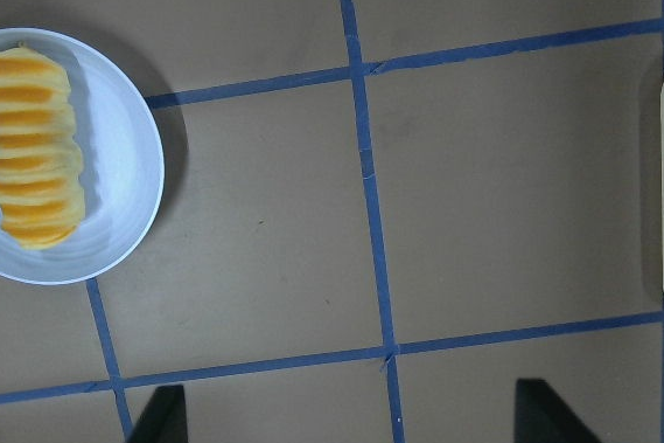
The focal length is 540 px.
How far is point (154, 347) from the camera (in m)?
0.480
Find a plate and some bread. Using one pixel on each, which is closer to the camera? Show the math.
Plate: at (121, 178), depth ≈ 44.4 cm
Bread: at (30, 122), depth ≈ 39.4 cm
Comparison: 39.4 < 44.4
Answer: bread
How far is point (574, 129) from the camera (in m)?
0.428
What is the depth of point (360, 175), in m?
0.441
